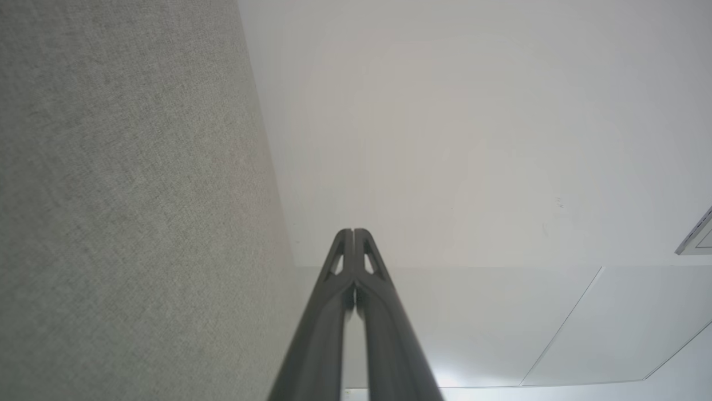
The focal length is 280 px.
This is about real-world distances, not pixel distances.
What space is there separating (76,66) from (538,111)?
22.10 inches

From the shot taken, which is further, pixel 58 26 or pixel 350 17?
pixel 350 17

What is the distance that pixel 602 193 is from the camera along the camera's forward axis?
54.0 centimetres

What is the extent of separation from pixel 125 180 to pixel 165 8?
4.79 inches

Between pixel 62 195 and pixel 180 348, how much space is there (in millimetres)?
134

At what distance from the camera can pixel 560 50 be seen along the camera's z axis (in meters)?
0.41

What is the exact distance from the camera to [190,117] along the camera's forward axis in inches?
8.13

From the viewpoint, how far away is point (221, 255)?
252mm

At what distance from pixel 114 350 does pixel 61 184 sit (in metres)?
0.09

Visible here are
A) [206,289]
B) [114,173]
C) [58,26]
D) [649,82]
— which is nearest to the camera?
[58,26]

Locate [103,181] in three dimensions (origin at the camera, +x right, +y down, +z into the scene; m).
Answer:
(-0.128, -0.009, 0.139)

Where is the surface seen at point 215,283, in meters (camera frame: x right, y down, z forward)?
(-0.120, 0.071, 0.243)

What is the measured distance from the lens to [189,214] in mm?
205

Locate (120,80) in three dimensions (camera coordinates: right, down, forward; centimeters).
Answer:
(-12.7, -6.5, 14.5)

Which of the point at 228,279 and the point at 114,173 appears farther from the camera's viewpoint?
the point at 228,279

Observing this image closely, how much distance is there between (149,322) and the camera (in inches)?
6.75

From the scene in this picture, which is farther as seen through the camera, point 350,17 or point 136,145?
point 350,17

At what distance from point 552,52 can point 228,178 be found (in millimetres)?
487

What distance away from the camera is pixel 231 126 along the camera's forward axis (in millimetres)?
270

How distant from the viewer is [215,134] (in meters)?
0.24

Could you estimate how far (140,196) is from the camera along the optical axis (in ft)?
0.53

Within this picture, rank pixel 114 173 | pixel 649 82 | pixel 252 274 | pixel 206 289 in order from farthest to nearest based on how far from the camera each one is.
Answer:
pixel 649 82
pixel 252 274
pixel 206 289
pixel 114 173

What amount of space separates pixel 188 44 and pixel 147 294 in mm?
178
